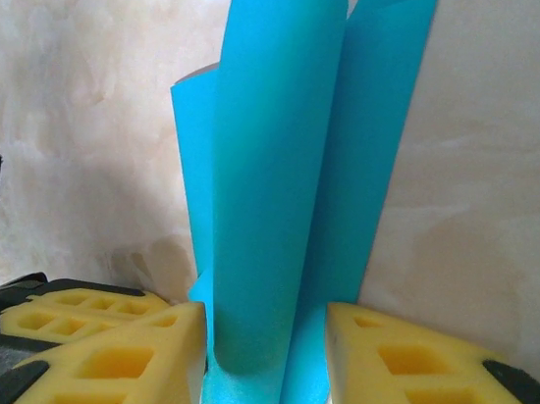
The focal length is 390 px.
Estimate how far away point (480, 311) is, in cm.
7.3
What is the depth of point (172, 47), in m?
0.123
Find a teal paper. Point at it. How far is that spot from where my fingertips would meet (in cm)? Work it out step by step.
Where the fingertips would meet: pixel (266, 321), depth ≈ 9.3 cm
Teal paper: pixel (389, 22), depth ≈ 7.3 cm
Forward = object depth - fingertip depth = 7.3 - 9.3 = -2.0 cm
Right of the fingertips ≈ 2.3 cm
Down from the fingertips ≈ -6.5 cm
Total distance = √(forward² + right² + down²) = √((-2.0)² + 2.3² + (-6.5)²) = 7.2 cm
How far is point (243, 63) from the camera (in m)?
0.071
